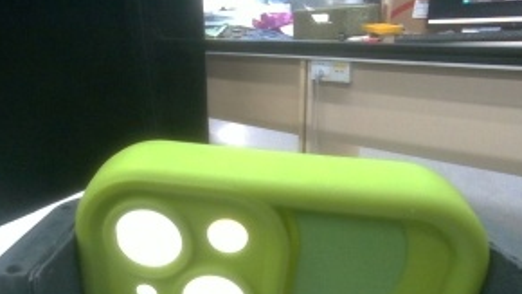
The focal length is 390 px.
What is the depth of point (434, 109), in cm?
143.1
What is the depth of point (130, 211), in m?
0.076
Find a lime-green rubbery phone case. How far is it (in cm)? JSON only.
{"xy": [283, 267], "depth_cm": 7.4}
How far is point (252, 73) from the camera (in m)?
1.870
